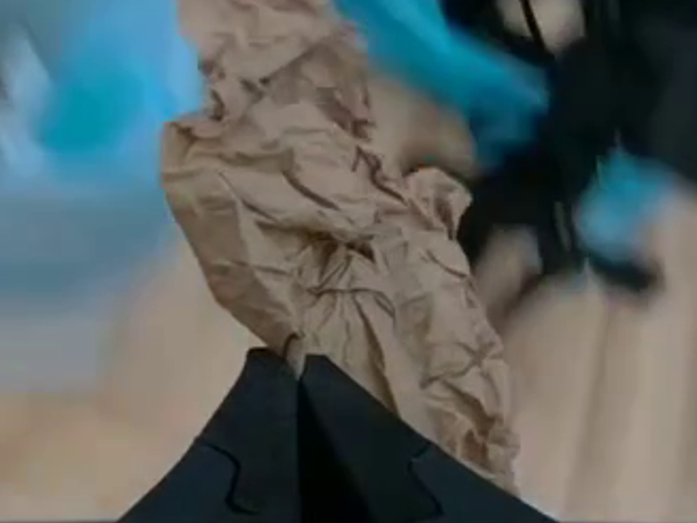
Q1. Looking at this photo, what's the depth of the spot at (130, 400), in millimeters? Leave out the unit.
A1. 438

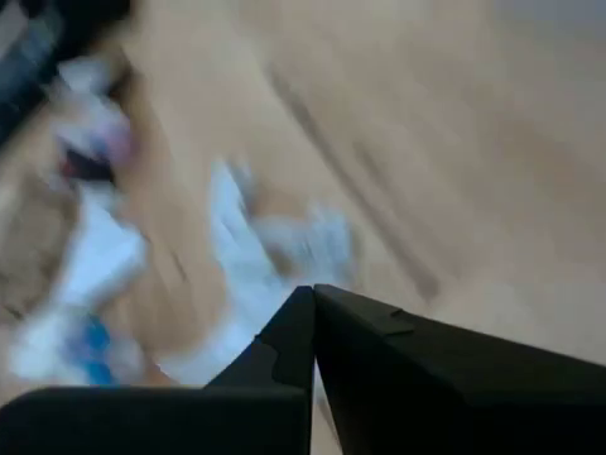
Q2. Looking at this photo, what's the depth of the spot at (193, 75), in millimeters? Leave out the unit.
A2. 333

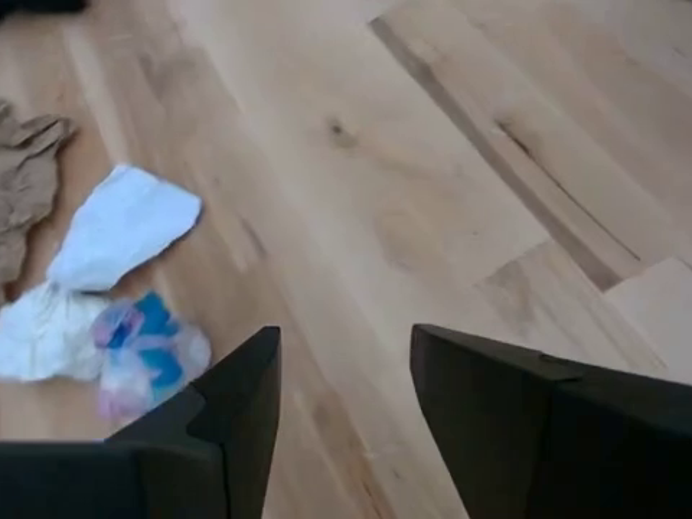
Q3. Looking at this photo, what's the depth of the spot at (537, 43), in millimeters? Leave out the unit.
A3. 255

